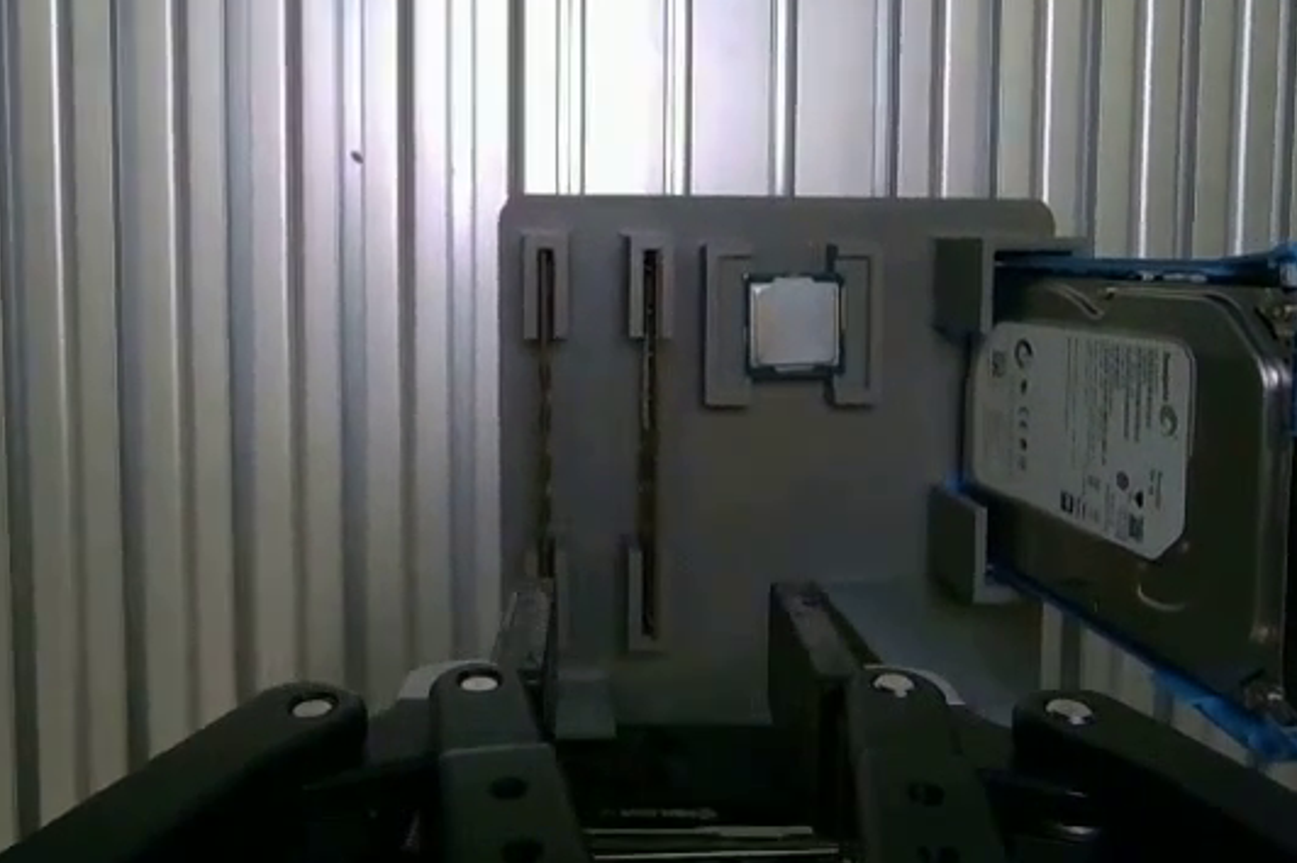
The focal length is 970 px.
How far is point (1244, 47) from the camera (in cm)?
36.8
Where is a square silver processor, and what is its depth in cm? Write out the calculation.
Location: (793, 310)
Opposite edges: (795, 276), (795, 374)
Apparent size = 374 - 276 = 98 px
True size ≈ 3.5 cm
Depth = focal length × true size / apparent size = 970 × 3.5 / 98 = 34.6 cm
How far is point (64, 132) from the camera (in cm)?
33.9
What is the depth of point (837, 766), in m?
0.106
